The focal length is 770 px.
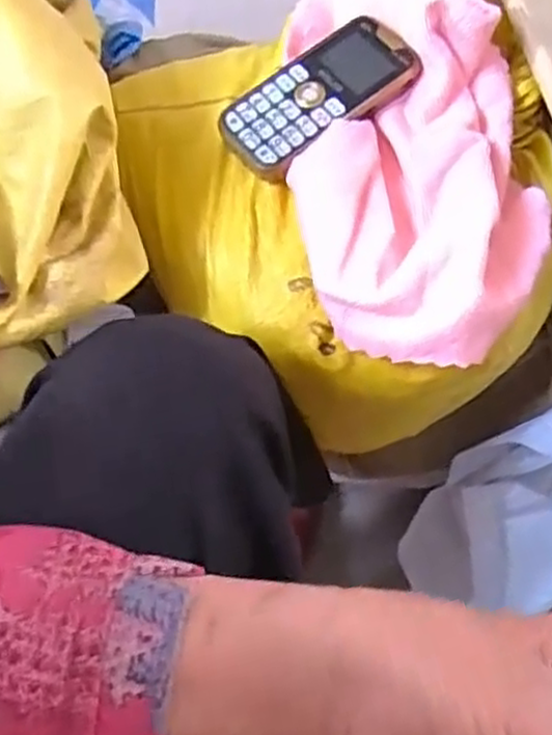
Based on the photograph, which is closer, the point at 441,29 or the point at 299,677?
the point at 299,677

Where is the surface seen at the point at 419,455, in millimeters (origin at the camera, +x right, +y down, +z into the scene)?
(117, 71, 627)

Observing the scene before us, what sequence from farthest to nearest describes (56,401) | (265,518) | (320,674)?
(265,518), (56,401), (320,674)

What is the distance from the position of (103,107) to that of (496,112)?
245 mm

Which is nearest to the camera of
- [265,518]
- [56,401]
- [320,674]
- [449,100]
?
[320,674]

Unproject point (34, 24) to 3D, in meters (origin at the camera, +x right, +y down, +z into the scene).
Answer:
(-0.134, -0.191, 0.422)

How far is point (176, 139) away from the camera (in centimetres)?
52.7

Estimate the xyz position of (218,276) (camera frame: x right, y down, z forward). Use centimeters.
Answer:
(-3.6, -5.7, 48.0)

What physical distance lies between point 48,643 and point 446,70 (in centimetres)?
39.2

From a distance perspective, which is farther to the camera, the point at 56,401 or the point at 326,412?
the point at 326,412

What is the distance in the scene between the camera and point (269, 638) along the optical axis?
0.874 ft

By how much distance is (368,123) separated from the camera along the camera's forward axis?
0.462m

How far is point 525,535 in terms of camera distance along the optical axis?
594mm

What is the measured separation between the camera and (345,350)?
452 millimetres

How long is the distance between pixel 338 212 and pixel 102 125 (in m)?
0.143

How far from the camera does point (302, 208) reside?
0.454m

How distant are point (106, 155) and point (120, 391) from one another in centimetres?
14.4

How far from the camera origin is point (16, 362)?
0.523 m

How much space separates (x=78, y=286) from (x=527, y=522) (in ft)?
1.264

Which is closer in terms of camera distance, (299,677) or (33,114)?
(299,677)

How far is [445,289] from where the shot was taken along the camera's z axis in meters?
0.421

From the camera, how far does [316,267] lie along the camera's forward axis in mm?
444

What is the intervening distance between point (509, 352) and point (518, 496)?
16.8 cm
